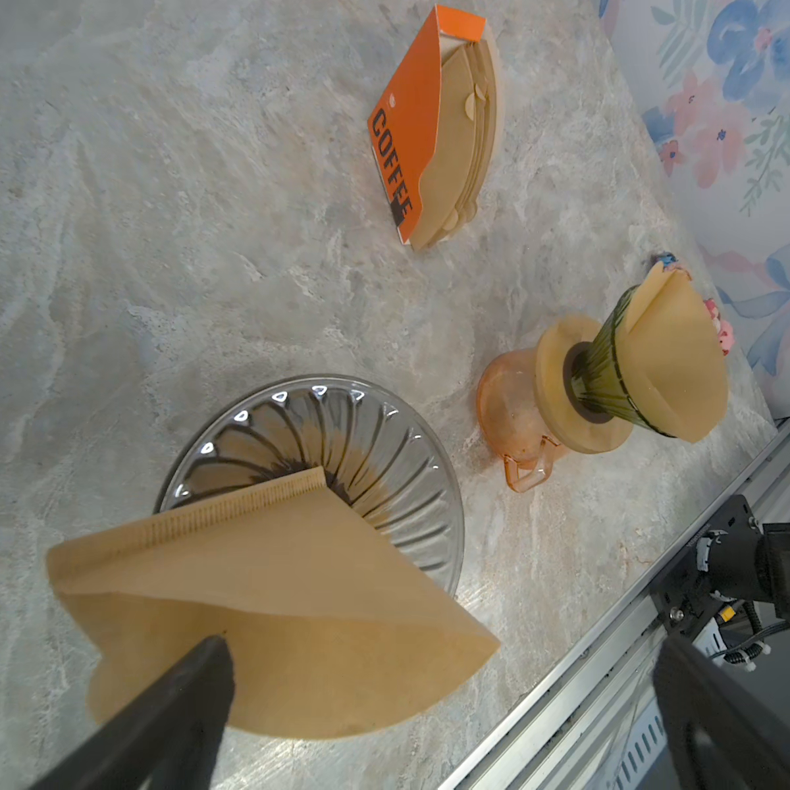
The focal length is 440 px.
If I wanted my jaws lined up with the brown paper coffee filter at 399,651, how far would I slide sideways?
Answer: 14 millimeters to the left
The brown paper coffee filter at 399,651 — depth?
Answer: 135 millimeters
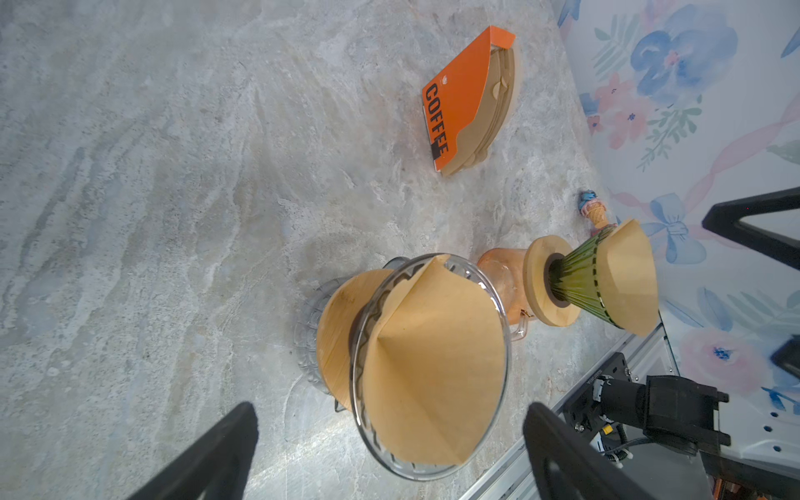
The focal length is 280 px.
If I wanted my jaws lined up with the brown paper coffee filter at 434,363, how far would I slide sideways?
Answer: 28 millimeters to the right
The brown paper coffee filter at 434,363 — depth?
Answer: 179 millimeters
